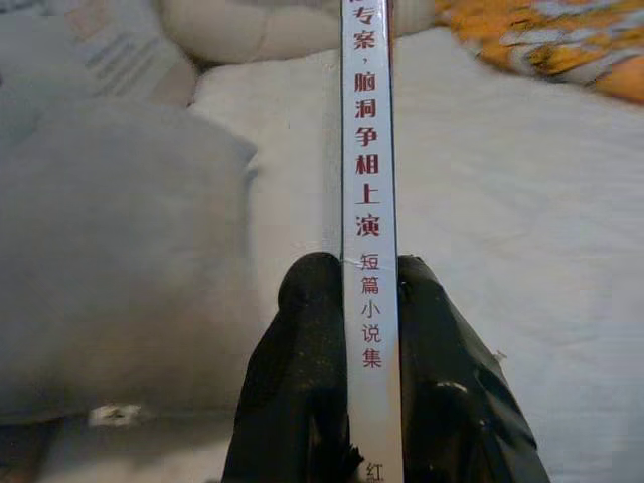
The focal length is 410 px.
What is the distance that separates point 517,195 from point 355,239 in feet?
1.68

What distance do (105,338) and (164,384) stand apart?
0.160 feet

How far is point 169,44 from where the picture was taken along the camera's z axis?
3.050 feet

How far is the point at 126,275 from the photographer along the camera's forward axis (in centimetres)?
27.2

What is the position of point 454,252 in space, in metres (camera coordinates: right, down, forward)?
(0.141, 0.008, 0.451)

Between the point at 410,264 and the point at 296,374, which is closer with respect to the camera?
the point at 296,374

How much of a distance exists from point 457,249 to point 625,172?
285mm

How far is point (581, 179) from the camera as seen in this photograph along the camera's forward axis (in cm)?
54.0

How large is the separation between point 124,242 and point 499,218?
407 millimetres

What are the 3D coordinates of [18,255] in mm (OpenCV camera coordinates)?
(-197, 6, 262)

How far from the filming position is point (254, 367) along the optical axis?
0.07 m

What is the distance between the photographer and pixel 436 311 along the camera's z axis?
2.84 inches

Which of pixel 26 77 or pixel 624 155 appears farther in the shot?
pixel 624 155

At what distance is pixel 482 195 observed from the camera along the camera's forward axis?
532 mm

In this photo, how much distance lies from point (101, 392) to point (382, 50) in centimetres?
26.7

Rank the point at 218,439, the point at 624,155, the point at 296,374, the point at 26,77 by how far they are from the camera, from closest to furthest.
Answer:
the point at 296,374
the point at 218,439
the point at 26,77
the point at 624,155

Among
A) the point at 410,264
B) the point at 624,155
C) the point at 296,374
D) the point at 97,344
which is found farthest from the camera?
the point at 624,155

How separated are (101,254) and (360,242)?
25.0 cm

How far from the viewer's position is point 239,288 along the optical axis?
31.5 centimetres

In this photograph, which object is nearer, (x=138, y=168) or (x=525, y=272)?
(x=138, y=168)

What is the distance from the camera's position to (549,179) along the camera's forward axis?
547 millimetres

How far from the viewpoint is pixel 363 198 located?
3.22 inches

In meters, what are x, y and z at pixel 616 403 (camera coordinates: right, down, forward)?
(0.235, 0.128, 0.332)
